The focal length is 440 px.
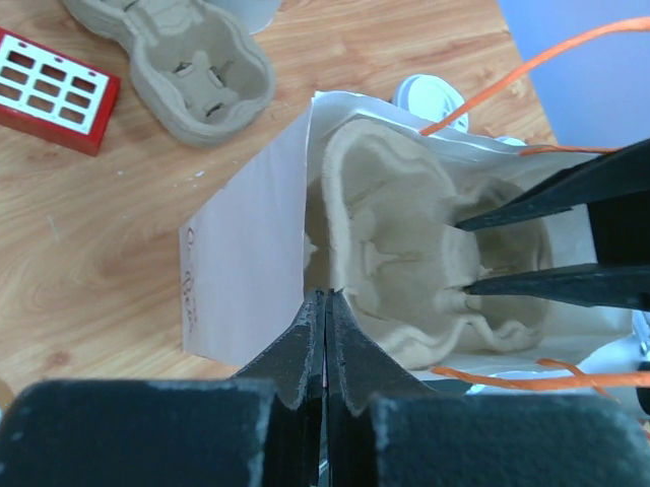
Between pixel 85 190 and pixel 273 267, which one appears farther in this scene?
pixel 85 190

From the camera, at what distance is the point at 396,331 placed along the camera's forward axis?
193 mm

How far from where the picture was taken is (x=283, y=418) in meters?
0.041

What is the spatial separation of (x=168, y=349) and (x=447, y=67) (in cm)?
52.2

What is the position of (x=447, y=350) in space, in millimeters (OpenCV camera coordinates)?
(58, 50, 205)

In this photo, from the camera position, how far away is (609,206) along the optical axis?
0.225 metres

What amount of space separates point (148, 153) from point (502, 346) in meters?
0.336

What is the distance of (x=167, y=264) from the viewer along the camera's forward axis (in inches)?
15.53

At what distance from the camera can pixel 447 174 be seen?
0.230 m

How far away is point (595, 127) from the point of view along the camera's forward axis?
0.719 meters

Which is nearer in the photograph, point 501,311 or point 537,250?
point 501,311

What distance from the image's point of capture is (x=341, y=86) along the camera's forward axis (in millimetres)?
524

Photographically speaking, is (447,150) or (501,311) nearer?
(447,150)

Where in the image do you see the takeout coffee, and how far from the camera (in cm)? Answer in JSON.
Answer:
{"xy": [430, 93], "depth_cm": 44.8}

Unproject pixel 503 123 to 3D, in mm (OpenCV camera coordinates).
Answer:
(271, -183, 664)

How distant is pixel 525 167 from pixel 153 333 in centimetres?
31.7

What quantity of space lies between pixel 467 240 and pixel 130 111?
326mm

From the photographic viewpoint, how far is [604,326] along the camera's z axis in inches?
10.04
